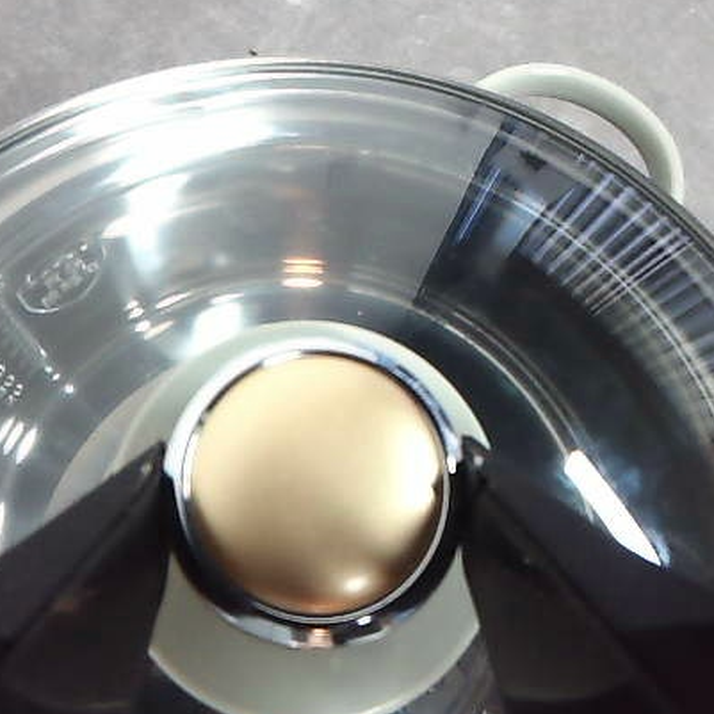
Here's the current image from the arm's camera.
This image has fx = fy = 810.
After rotating the picture half a turn, is the handle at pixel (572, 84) on the left or right of the round knob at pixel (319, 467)?
[1] left [2] right

[1] left

If the round knob were moved slightly rightward in the frame, would it get farther from the lid in the image?
[1] no [2] yes

[1] no

If you cut the photo in half but wanted to keep the lid, which half would you throw away, left or right?
[1] right [2] left

[2] left

If a point cloud filter discards everything nearer than a cutoff distance, which of the handle or the round knob could survive while the other is cut?
[1] the round knob [2] the handle

[2] the handle

Which edge of the photo, right or left, is the handle farther from?
[1] left [2] right

[1] left

